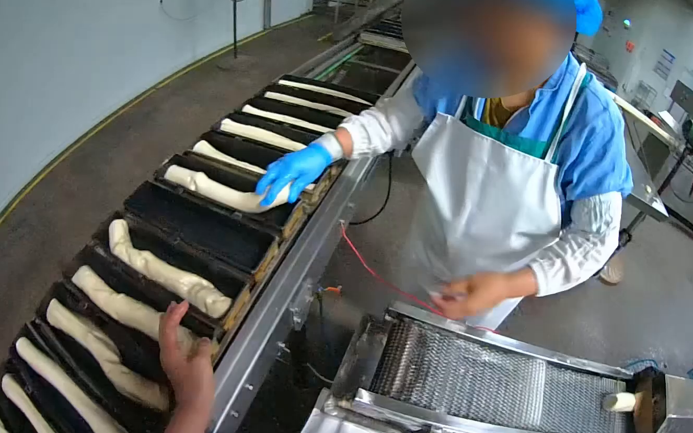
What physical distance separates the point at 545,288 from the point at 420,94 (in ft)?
1.42

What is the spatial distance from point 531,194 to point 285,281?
1.553 feet

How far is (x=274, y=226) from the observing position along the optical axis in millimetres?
615

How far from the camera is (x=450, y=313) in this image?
48.7 cm

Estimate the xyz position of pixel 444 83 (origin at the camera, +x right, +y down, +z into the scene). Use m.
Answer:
(0.204, -0.279, 0.609)

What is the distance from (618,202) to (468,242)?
1.036 ft

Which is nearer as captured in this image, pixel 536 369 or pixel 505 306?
pixel 536 369

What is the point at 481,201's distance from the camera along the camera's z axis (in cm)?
54.9

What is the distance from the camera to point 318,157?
63.5 centimetres

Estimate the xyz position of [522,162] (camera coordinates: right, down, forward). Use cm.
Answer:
(29.5, -9.2, 47.7)

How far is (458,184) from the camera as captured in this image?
570 millimetres

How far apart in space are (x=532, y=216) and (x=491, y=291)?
0.519 feet

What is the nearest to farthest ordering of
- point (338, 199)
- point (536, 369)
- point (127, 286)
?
point (127, 286) < point (536, 369) < point (338, 199)

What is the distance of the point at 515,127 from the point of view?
47.7 centimetres

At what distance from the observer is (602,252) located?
43.2 centimetres

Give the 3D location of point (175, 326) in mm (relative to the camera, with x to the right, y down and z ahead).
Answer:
(-226, 144, 362)

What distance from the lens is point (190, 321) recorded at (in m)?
0.47

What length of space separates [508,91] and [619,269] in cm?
220.8

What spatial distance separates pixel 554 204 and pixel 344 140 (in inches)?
17.40

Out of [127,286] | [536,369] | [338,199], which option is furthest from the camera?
[338,199]

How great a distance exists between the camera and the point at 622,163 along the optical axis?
397mm
